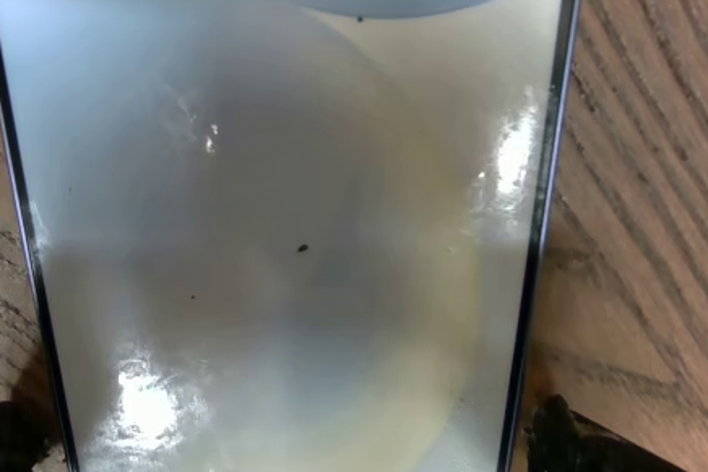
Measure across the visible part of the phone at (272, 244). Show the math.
Actual size ~ 8.5 cm
Opposite edges: (25, 244), (541, 244)
Size in the image = 541 - 25 = 516 px
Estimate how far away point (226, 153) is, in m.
0.08
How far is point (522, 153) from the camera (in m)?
0.08
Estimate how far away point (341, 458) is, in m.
0.10
